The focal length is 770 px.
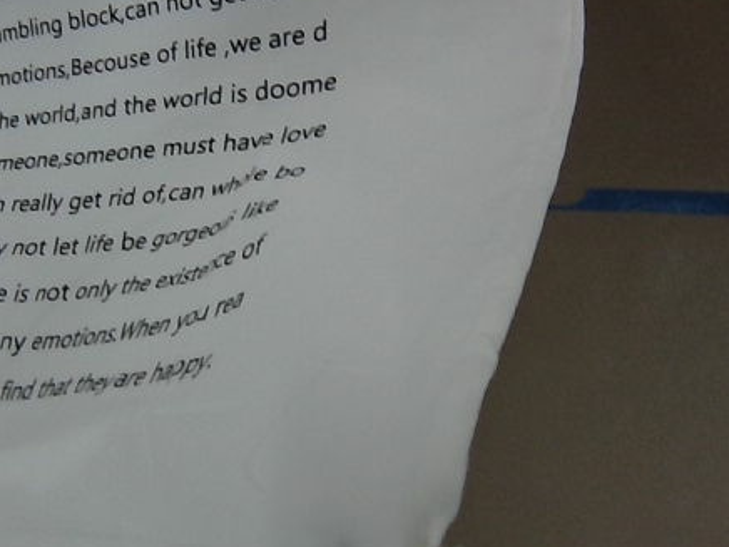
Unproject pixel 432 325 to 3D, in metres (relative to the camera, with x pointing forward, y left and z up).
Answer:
(0.230, -0.020, -0.015)

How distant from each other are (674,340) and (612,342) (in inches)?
1.01

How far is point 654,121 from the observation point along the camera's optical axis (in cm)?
31.5

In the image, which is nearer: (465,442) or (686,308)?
(465,442)

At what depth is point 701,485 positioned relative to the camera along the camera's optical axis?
1.230 feet

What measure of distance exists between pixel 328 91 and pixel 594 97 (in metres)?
0.12

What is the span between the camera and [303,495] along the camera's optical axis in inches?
8.20

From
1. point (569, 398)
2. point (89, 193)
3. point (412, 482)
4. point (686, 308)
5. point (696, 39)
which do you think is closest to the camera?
point (412, 482)

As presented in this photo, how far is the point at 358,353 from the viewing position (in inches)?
8.93

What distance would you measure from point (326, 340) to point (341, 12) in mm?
115

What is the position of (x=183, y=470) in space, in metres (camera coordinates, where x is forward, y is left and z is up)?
(0.232, 0.054, -0.059)

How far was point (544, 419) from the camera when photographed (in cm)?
38.5

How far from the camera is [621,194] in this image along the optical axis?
13.02 inches

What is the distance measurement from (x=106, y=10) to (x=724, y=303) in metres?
0.27

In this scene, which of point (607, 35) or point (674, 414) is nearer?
point (607, 35)

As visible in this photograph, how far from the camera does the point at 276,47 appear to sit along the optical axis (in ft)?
0.86

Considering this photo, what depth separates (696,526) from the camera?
38.4 cm

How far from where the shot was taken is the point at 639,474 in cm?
38.2

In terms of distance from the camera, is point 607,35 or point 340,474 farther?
point 607,35

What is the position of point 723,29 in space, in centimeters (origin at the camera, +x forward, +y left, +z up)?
(29.4, -13.5, 9.2)

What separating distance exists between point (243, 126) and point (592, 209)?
0.16 meters

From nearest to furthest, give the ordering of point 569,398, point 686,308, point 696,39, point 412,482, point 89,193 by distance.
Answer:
point 412,482 → point 89,193 → point 696,39 → point 686,308 → point 569,398

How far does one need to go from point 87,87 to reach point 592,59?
0.20 meters
